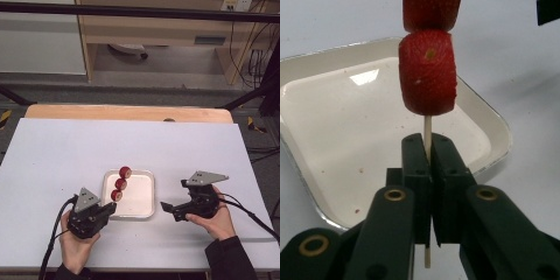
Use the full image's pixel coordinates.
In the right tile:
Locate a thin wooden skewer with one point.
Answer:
(428, 132)

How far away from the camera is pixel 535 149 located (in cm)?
21.9

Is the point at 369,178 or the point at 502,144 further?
the point at 502,144

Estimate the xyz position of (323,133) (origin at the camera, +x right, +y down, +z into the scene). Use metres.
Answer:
(-0.067, -0.004, 0.172)

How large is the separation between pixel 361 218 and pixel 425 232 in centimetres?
7.6

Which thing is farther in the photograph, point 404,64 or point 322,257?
point 404,64

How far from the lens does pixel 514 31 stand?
1.159ft

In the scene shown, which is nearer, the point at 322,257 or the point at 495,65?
the point at 322,257

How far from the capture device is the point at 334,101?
0.629 feet

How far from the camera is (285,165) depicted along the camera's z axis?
6.02 inches

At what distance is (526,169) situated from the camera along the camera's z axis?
203 millimetres

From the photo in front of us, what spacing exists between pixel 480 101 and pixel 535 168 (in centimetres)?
6.7

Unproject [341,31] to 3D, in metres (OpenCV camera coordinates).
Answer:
(-0.082, -0.114, 0.257)

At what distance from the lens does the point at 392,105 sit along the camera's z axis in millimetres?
204

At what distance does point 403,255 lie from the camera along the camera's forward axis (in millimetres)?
50

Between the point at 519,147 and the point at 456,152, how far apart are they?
144mm

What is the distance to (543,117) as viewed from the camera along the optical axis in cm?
25.0

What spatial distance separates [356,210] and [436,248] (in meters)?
0.051
